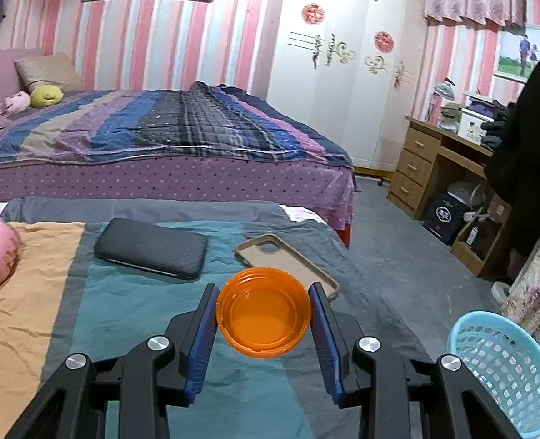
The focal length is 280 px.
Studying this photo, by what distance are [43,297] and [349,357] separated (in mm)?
340

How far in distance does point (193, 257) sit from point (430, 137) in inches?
80.72

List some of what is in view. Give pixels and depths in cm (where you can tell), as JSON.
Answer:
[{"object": "tan phone case", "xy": [286, 263]}, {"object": "flat black rectangular case", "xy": [152, 247], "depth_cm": 34.7}]

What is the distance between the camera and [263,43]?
2.258 meters

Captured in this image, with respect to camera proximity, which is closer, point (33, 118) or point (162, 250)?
point (162, 250)

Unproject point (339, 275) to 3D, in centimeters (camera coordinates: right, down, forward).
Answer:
(9.7, 7.7, 37.9)

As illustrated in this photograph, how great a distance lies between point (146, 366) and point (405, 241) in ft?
5.928

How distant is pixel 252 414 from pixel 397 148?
2.961 meters

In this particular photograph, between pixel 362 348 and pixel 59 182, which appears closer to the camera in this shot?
pixel 362 348

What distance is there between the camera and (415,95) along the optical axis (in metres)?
2.448

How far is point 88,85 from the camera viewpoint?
6.888 ft

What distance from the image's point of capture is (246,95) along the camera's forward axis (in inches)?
91.18

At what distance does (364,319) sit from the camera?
31.6 cm

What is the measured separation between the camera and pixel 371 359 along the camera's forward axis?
69mm

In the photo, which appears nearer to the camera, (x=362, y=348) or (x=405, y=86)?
(x=362, y=348)

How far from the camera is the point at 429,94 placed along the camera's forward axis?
2274 millimetres

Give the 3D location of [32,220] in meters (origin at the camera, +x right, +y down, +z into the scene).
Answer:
(-0.386, 0.000, 0.338)

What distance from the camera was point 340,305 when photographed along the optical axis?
1.093ft
